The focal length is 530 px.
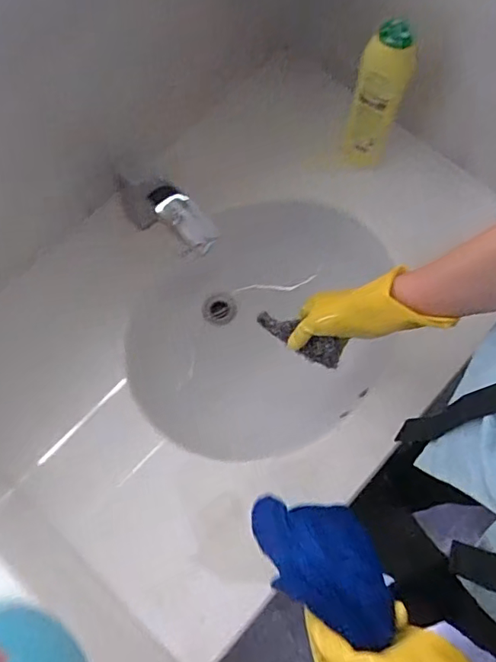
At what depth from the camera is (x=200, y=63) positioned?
2.790 ft

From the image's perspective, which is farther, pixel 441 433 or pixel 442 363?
pixel 442 363

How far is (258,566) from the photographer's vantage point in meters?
0.694

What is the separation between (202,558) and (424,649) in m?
0.332

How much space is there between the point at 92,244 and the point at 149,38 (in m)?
0.307

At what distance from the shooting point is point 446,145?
88.8cm

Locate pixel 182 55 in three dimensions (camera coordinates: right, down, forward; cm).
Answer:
(-10.0, -42.2, 81.6)

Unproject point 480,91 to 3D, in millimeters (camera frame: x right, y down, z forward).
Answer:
(371, -381, 853)

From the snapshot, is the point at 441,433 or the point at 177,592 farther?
the point at 177,592

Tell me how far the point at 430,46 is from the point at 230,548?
0.769m

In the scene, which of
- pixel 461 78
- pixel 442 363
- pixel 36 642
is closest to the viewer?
pixel 36 642

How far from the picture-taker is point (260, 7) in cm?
83.1

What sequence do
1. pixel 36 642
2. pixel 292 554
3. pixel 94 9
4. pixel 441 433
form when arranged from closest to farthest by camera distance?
pixel 36 642, pixel 292 554, pixel 441 433, pixel 94 9

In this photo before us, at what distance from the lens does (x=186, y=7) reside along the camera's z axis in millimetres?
746

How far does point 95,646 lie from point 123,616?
0.139ft

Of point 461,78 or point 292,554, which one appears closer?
point 292,554

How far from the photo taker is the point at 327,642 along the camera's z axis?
0.449 m

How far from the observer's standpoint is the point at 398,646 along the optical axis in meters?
0.435

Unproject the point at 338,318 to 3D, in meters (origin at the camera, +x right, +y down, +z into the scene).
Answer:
(0.114, -0.016, 0.667)

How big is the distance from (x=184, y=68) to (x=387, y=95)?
0.323 meters

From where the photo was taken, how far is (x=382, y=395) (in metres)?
0.763

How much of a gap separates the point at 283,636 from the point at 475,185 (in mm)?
999

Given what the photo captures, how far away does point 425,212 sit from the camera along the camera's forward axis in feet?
3.105
